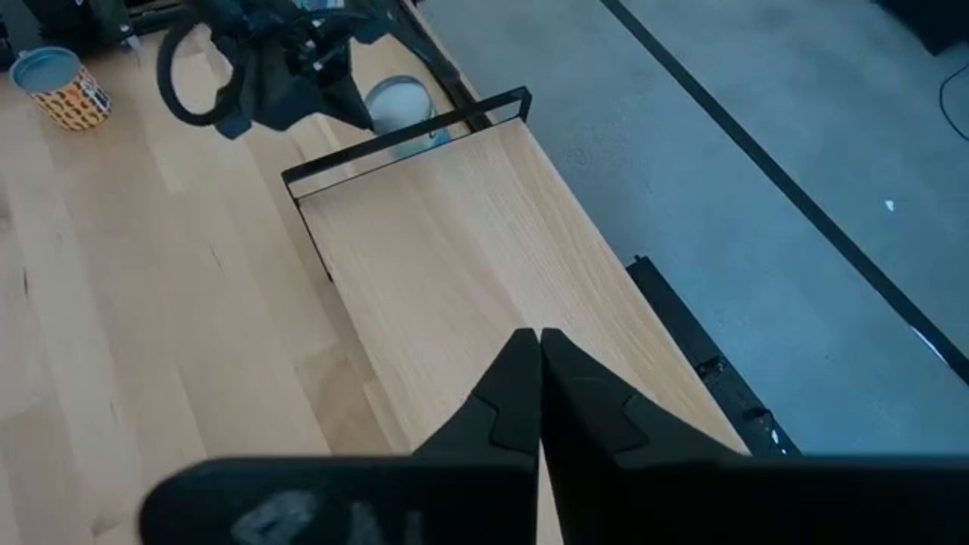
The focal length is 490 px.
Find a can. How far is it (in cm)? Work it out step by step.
Pixel: (52, 76)
Edge pixels: (42, 108), (83, 65)
Size in pixels = sqrt((83 - 42)^2 + (108 - 65)^2) = 59 px
Actual size: about 6.1 cm
Depth = focal length * actual size / size in pixels = 490 * 6.1 / 59 = 50.7 cm
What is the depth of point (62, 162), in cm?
53.0
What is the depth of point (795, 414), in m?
1.342
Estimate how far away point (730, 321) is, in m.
1.441
